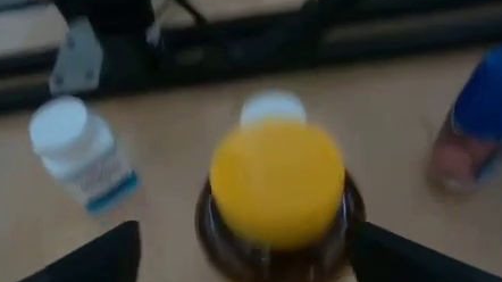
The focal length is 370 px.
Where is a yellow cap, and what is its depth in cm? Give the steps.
Position in the image: (278, 169)
Endpoints: (210, 184), (343, 184)
Span in pixels = 343 - 210 = 133 px
Actual span ≈ 4.2 cm
Distance = focal length * actual span / span in pixels = 370 * 4.2 / 133 = 11.7 cm
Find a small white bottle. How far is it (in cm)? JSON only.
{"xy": [84, 159], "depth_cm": 23.3}
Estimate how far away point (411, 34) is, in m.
0.306
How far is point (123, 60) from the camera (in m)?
0.320
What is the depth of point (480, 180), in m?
0.231
